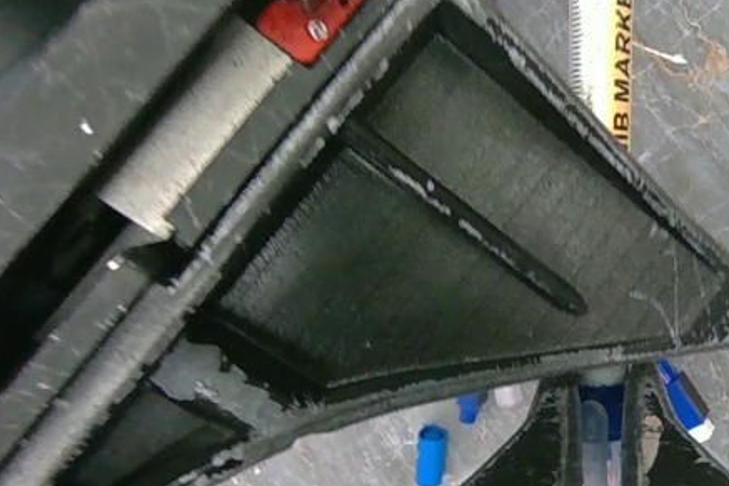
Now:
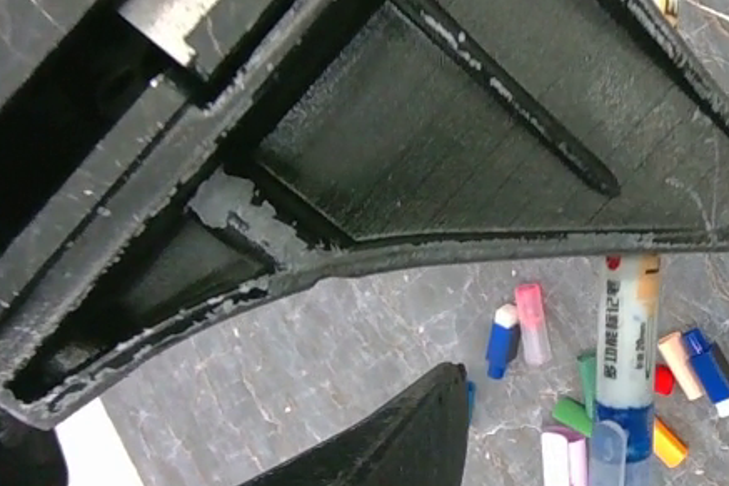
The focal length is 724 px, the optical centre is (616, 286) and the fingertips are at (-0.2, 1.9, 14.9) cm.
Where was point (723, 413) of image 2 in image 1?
[695, 438]
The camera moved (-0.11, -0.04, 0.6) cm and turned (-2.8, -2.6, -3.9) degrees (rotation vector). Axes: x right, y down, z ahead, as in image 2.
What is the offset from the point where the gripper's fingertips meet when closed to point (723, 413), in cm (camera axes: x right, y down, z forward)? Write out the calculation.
Same point in image 1: (695, 438)
Lens distortion: small
Corrected for the turn = (695, 438) rotated by (2.8, 2.6, 3.9) degrees = (718, 408)
Disparity in x = 718 - 723 = -5 px, too small to triangulate
Depth ~ 32.5 cm
Right of the camera = (x - centre x) * depth / focal length = (723 - 616) * 32.5 / 724 = 4.8 cm
Down from the camera = (y - centre y) * depth / focal length = (413 - 286) * 32.5 / 724 = 5.7 cm
From the fingertips = (right, down, depth) - fingertips = (4.8, 5.7, 32.5) - (-0.2, 1.9, 14.9) = (5.0, 3.8, 17.6) cm
If I closed now, would that point be between the fingertips? no
